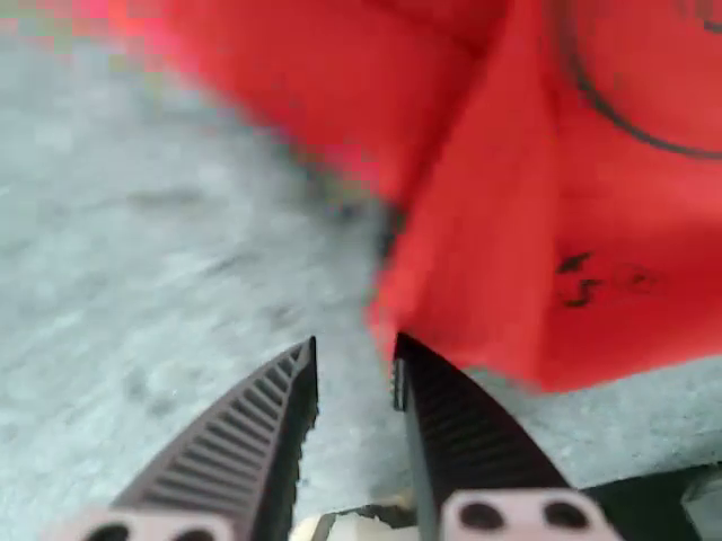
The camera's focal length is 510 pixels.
Question: how far away is pixel x=572, y=521 from pixel x=44, y=184
A. 7.4 centimetres B. 12.9 centimetres C. 4.3 centimetres
Answer: B

Question: Does pixel x=44, y=184 or pixel x=582, y=366 sit farther from the camera?
A. pixel x=44, y=184 B. pixel x=582, y=366
Answer: B

Question: Straight-line distance, pixel x=302, y=138 to pixel x=378, y=180?
A. 4.2 centimetres B. 2.2 centimetres C. 1.2 centimetres D. 0.6 centimetres
Answer: B

Question: Which has the larger depth value, pixel x=143, y=324 or pixel x=302, y=138?
A. pixel x=143, y=324 B. pixel x=302, y=138
Answer: A

Question: Estimate the distance between the camera and pixel x=572, y=521.
A. 11.5 centimetres B. 7.3 centimetres
Answer: B

Question: Range to pixel x=511, y=309?
A. 8.6 centimetres B. 15.3 centimetres C. 27.0 centimetres
Answer: B

